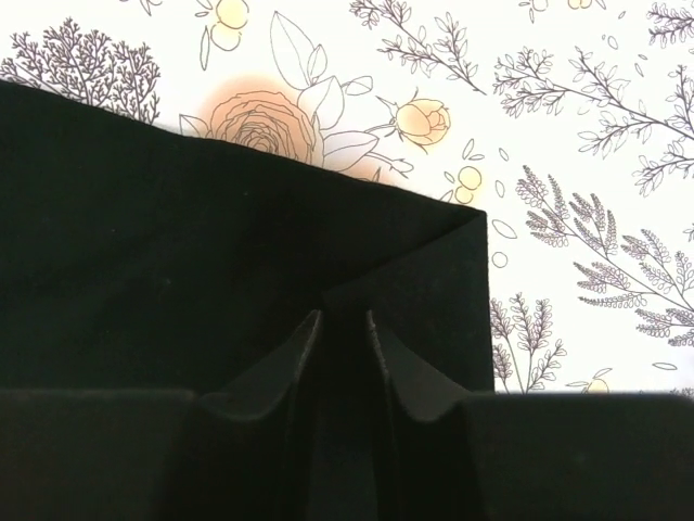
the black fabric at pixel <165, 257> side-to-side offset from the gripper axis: left 6 cm
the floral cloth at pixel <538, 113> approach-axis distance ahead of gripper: 6 cm
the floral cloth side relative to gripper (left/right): right
